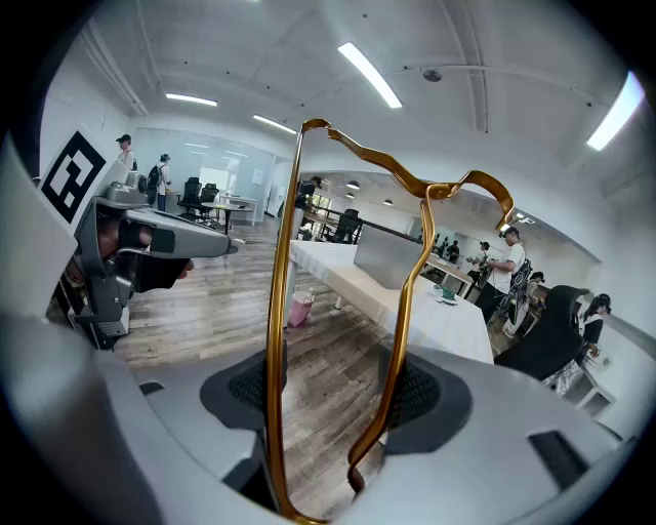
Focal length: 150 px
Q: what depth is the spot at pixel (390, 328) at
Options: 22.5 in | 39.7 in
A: 22.5 in
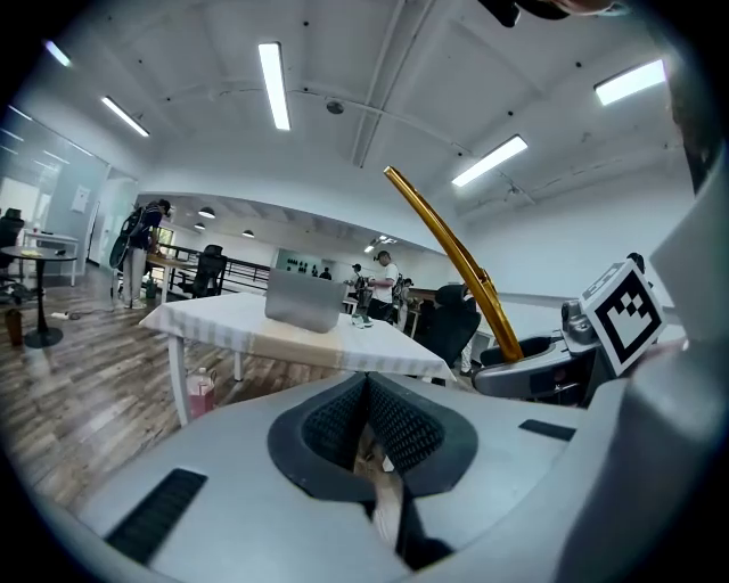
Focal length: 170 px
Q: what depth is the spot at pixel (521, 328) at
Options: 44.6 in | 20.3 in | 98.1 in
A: 98.1 in
